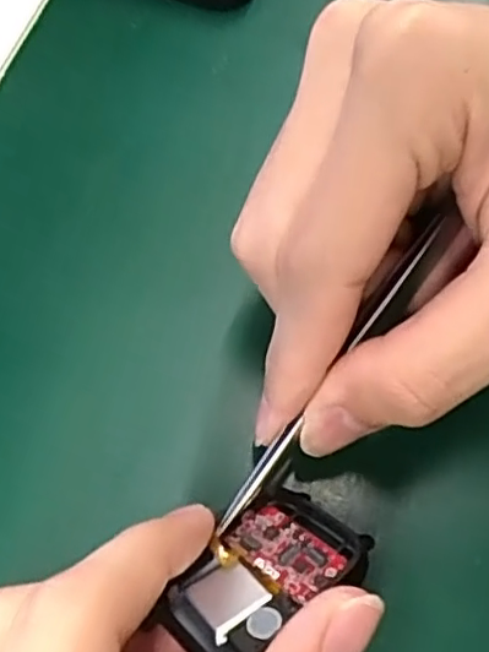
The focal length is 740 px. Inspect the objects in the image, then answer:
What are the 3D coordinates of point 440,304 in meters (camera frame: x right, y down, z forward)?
(0.042, -0.005, 0.159)

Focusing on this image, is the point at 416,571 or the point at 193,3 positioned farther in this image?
the point at 193,3

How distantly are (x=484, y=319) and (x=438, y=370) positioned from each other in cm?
1.4

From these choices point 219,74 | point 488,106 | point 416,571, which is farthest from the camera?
point 219,74

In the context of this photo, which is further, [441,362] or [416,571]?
[416,571]

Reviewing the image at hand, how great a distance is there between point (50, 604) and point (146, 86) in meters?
0.18

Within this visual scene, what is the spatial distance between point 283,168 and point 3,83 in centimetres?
13.2

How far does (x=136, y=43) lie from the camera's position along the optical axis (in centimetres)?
25.3

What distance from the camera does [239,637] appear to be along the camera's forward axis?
153mm

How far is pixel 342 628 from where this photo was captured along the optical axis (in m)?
0.15

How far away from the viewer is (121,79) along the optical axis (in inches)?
9.92

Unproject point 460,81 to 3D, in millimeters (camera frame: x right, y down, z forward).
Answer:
(42, -47, 142)

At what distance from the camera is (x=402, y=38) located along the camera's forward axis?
0.464ft

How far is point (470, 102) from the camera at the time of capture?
0.14 metres

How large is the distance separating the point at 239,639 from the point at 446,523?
0.211 feet

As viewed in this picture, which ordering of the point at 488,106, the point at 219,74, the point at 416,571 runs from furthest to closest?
the point at 219,74, the point at 416,571, the point at 488,106

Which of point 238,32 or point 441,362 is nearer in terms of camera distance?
point 441,362

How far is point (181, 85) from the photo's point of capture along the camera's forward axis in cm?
25.0

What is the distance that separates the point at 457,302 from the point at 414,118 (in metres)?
0.04

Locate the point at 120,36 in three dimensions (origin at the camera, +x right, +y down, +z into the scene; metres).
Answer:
(-0.044, -0.102, 0.256)

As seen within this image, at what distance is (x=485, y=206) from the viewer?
15.7cm

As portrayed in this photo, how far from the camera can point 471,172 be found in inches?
6.04

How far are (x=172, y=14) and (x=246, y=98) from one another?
0.04m
